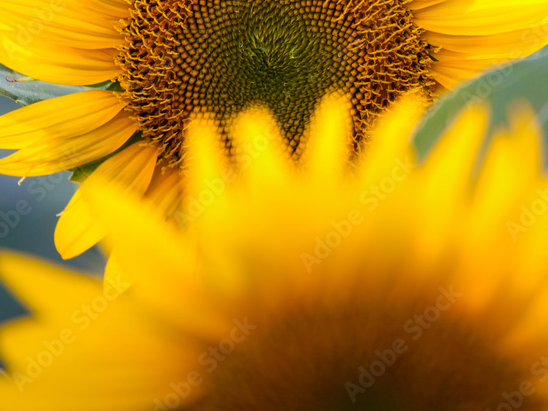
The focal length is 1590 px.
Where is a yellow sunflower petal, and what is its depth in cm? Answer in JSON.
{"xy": [79, 211], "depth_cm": 53.6}
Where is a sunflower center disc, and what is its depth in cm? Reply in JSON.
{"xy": [265, 34], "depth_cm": 55.5}
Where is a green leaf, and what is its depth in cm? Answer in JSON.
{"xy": [542, 87], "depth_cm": 42.3}
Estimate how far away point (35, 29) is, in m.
0.535
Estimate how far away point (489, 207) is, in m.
0.420
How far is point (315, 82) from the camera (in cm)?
54.3
